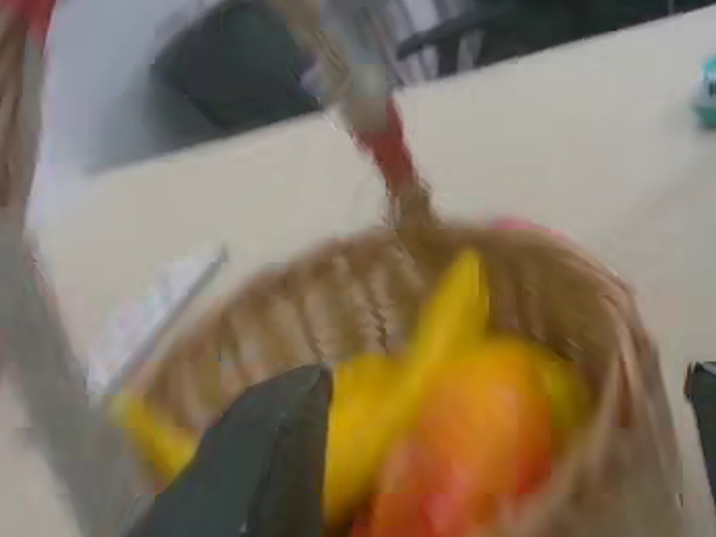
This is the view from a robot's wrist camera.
Of the point at (463, 461) and the point at (230, 314), the more remote from the camera is the point at (230, 314).
By my estimate, the point at (376, 469) is 27 cm from the camera.
The estimated depth of the point at (263, 286) from the camera is 33 cm.
The range from the camera to the point at (112, 364) is 57 cm.
The distance from the camera to the point at (230, 333) is 33 cm.
